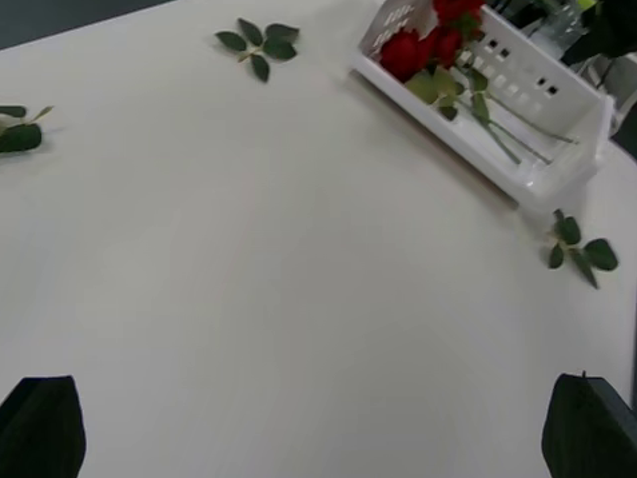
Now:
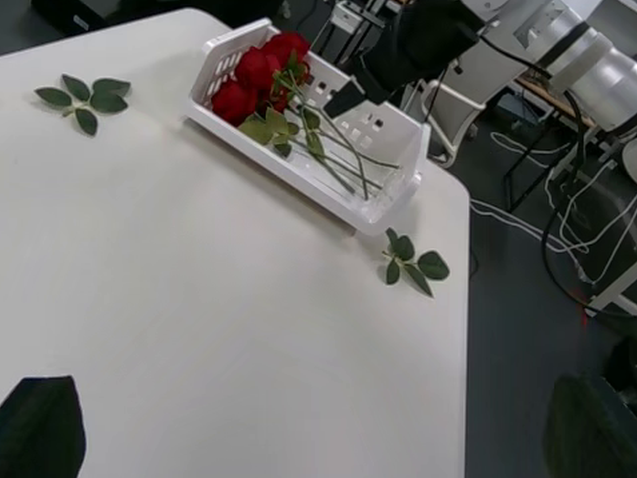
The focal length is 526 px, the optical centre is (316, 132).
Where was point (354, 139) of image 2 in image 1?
[522, 105]
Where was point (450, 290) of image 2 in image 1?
[617, 283]
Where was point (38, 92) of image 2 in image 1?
[217, 35]
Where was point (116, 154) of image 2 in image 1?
[286, 103]
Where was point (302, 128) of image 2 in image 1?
[468, 89]
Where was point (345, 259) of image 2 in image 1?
[506, 236]
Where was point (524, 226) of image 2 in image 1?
out of view
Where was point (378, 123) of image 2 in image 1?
[552, 90]
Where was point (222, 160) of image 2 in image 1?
[385, 117]
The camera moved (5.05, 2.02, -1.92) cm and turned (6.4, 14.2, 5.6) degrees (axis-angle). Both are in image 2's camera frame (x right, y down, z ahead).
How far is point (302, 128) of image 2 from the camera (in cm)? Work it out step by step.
In image 1: (468, 89)
Lens distortion: small
Corrected for the turn = (468, 89) rotated by (-6.4, -14.2, -5.6) degrees = (332, 141)
Disparity in x = 332 − 302 = 30 px
Pixels from centre = 332 − 316 = 16 px
Depth = (focal length × move right − pixels from centre × move ahead) / disparity = (526 × 5.05 − 16 × (-1.92)) / 30 = (2656.3 − (-30.72)) / 30 = 2687.02 / 30 = 89.6 cm
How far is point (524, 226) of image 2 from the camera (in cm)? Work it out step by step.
In image 1: out of view, so can't triangulate
Depth by eye ≈ 299.9 cm
